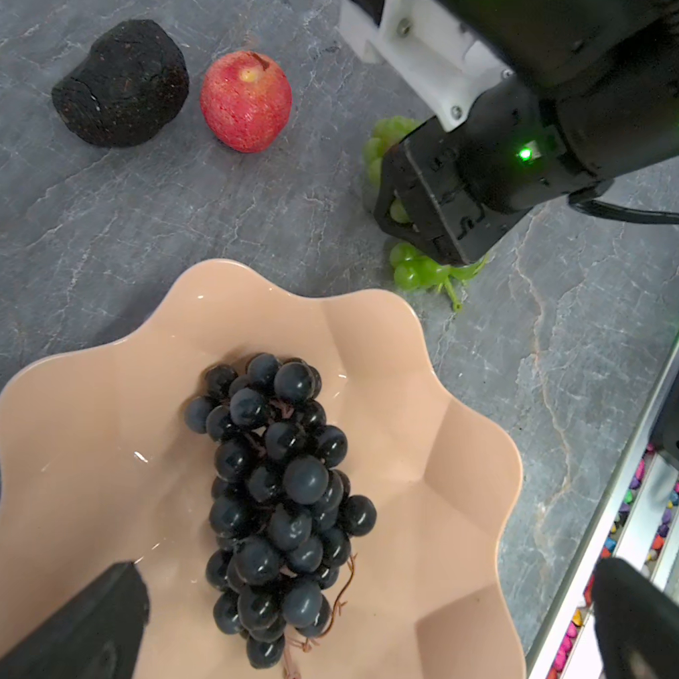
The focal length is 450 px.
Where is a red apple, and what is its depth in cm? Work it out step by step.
Location: (246, 97)
Opposite edges: (212, 132), (279, 66)
Apparent size = sqrt((279 - 212)^2 + (132 - 66)^2) = 94 px
Real size: about 5.8 cm
Depth = focal length * real size / apparent size = 450 * 5.8 / 94 = 27.8 cm
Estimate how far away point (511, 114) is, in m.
0.192
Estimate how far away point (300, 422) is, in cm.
20.8
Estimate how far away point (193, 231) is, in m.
0.301
